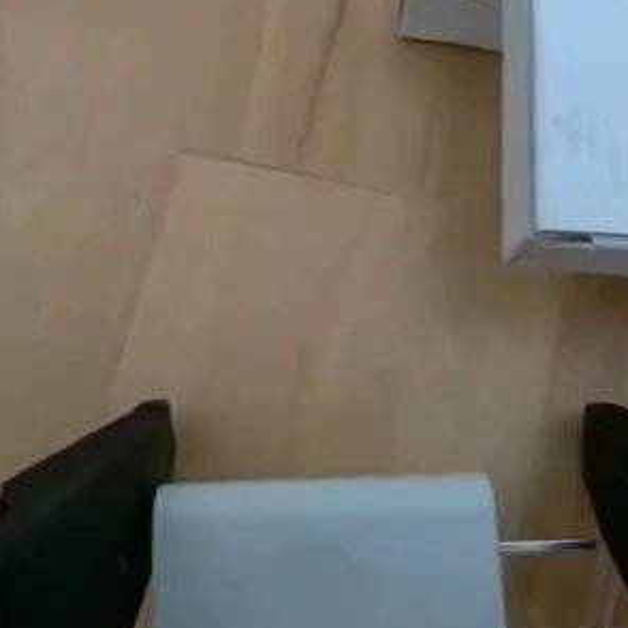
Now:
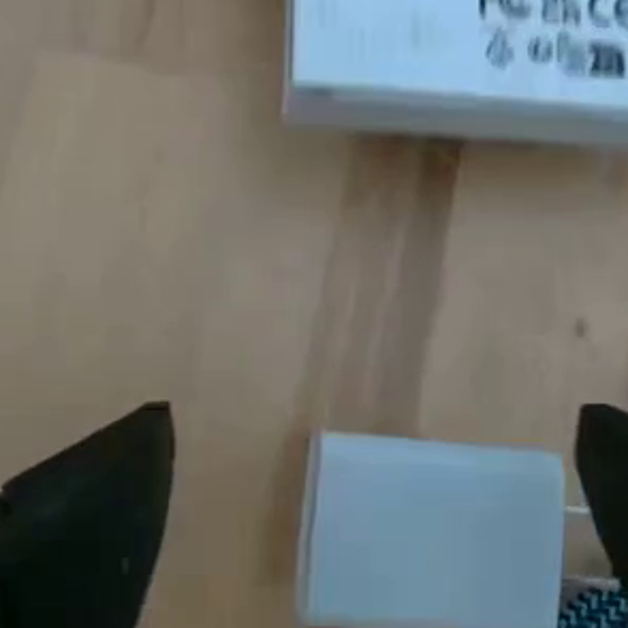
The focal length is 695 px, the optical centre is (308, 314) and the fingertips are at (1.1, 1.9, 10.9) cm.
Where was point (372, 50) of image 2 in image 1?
out of view
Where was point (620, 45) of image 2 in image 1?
out of view
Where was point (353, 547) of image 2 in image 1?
out of view
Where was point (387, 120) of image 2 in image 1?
out of view
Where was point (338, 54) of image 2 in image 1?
[598, 186]
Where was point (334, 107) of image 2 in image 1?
[590, 253]
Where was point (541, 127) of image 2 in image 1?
out of view
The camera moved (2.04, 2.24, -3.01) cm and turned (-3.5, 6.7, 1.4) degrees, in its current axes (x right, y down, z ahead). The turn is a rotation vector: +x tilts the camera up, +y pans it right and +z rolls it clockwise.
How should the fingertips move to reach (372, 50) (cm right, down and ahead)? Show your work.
Match in image 1: out of view, so can't triangulate
Estimated depth ~ 11.9 cm
Right of the camera = (x - centre x) * depth / focal length = (372 - 308) * 11.9 / 695 = 1.1 cm
Down from the camera = (y - centre y) * depth / focal length = (50 - 314) * 11.9 / 695 = -4.5 cm
From the fingertips = (right, down, depth) - fingertips = (1.1, -4.5, 11.9) - (1.1, 1.9, 10.9) = (0.0, -6.4, 1.0) cm
Between the fingers? no
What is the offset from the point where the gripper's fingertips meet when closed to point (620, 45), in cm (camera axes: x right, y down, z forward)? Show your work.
Match in image 1: out of view, so can't triangulate
Estimated depth ~ 12.5 cm
Right of the camera = (x - centre x) * depth / focal length = (620 - 308) * 12.5 / 695 = 5.6 cm
Down from the camera = (y - centre y) * depth / focal length = (45 - 314) * 12.5 / 695 = -4.8 cm
From the fingertips = (right, down, depth) - fingertips = (5.6, -4.8, 12.5) - (1.1, 1.9, 10.9) = (4.5, -6.7, 1.6) cm
Between the fingers? no
